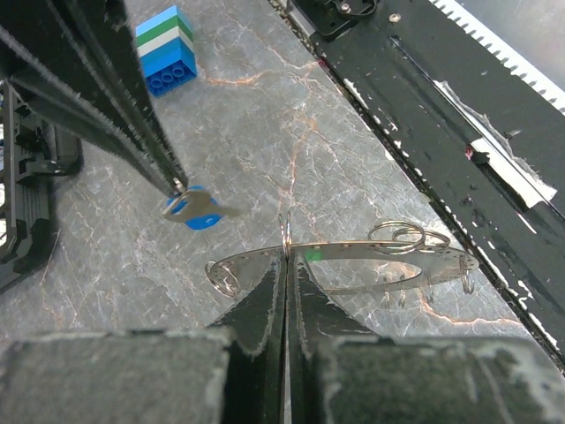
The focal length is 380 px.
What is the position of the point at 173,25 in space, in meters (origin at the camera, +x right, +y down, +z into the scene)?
(-0.134, -0.230, 0.473)

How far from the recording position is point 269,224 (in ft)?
1.186

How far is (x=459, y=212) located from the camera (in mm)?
298

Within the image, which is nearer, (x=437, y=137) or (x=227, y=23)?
(x=437, y=137)

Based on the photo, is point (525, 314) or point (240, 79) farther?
point (240, 79)

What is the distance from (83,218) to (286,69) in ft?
0.981

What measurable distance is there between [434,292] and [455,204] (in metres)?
0.073

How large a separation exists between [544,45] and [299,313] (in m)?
0.351

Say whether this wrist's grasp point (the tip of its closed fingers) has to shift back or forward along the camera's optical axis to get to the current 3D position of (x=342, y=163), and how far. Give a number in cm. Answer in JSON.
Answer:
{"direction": "forward", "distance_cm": 20.3}

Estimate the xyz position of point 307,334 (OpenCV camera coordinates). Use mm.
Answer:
(5, 24, 74)

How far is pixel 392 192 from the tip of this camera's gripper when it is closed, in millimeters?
202

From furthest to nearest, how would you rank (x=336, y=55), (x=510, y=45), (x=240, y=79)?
(x=240, y=79) → (x=336, y=55) → (x=510, y=45)

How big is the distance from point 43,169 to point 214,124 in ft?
0.716

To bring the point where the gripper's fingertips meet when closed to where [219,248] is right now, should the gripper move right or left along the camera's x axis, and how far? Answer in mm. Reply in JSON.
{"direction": "left", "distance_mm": 64}

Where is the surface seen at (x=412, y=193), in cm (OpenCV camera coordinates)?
(10.9, -1.6, 31.7)

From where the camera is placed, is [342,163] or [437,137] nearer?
[437,137]

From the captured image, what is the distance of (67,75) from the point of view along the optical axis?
0.447 ft

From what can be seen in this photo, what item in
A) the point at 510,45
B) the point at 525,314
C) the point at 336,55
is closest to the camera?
the point at 525,314

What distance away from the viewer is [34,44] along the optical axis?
0.411 ft

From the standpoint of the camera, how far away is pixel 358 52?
0.385 metres

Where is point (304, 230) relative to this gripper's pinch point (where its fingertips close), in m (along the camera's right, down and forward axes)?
(0.018, -0.003, 0.197)

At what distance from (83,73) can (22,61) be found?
0.038 metres

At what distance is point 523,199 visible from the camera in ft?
0.924

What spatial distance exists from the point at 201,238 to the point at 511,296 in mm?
275

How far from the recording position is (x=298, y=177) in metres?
0.366

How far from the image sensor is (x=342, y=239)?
328mm

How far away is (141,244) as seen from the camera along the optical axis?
1.367ft
